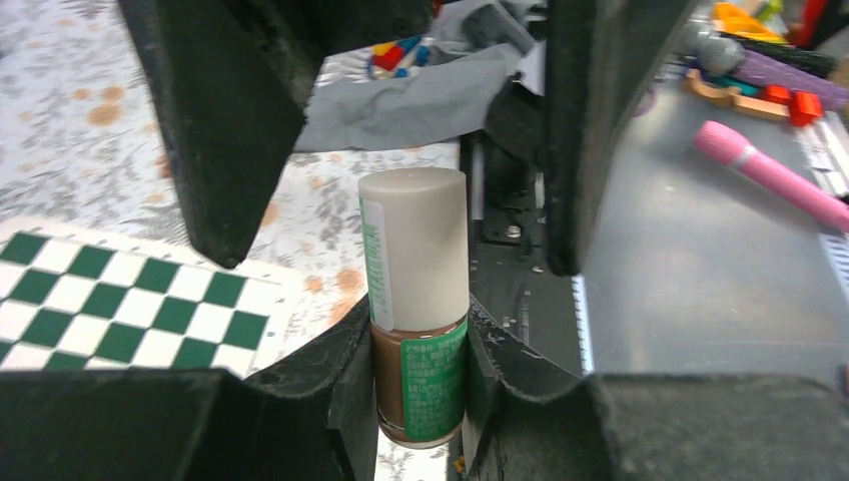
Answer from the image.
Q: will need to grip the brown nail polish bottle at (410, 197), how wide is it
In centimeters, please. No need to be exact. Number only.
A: 2
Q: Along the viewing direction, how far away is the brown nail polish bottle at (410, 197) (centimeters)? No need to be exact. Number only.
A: 8
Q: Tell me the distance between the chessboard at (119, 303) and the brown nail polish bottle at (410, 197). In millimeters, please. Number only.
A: 476
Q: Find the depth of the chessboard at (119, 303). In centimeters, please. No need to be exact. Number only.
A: 44
